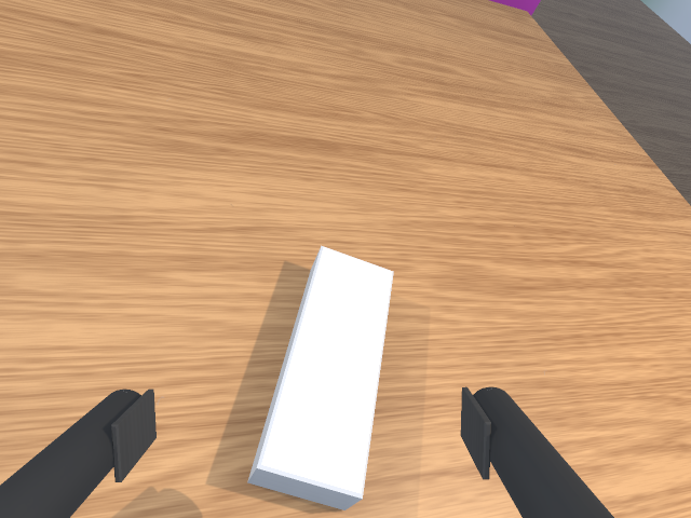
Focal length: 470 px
What translation of the gripper, in its own frame, lands the fingertips on the spot at pixel (143, 489)?
Answer: left 7.1 cm, down 5.5 cm, forward 4.9 cm
How far should the fingers shift up or down, in the wrist frame, to be in line with the spot at pixel (30, 139)?
Answer: up 9.7 cm
How far off is the block from whoever took this picture?
Answer: about 21.5 cm
sideways and vertical correction to aim the gripper at the spot at pixel (343, 420)?
Answer: right 1.0 cm, down 3.6 cm
Is the spot at pixel (30, 139) sitting left or right of the fingertips?
Answer: left
How far to the side of the end effector does the block lie?
Answer: right 0.3 cm
How far ahead of the fingertips is the spot at pixel (30, 139), measured along the gripper's pointing direction?
Answer: about 15.8 cm
